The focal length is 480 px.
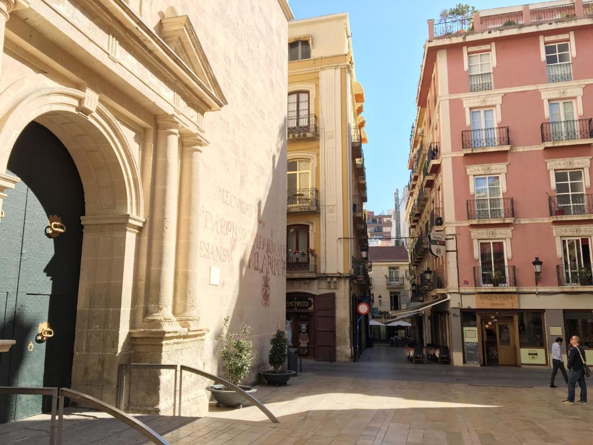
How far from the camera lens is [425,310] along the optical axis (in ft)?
109

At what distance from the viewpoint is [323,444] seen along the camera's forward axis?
6.81 m

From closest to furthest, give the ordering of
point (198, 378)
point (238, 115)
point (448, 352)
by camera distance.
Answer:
point (198, 378) < point (238, 115) < point (448, 352)

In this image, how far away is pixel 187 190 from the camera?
30.9 ft

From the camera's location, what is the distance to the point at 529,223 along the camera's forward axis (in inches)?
908

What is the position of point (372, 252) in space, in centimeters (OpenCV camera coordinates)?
(937, 377, 6000)

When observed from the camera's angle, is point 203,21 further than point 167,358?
Yes

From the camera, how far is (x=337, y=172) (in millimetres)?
25984

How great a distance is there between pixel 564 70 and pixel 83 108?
24.6 metres

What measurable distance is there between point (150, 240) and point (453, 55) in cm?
2238

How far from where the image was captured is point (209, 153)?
10.9 meters

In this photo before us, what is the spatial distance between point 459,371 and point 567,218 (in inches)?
346

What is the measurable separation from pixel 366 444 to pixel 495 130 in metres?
21.1

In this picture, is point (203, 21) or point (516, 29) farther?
point (516, 29)

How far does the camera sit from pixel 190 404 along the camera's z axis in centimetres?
851

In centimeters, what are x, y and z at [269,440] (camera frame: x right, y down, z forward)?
(-37, 301, 670)

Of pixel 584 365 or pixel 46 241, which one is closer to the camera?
pixel 46 241

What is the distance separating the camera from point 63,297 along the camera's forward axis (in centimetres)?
788

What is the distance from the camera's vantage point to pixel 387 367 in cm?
2211

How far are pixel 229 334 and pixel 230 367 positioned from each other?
3.53 ft

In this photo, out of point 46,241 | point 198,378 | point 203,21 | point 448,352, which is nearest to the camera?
point 46,241

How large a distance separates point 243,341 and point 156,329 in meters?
3.53

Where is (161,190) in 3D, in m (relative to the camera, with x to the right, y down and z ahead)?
(-2.44, -0.57, 8.73)
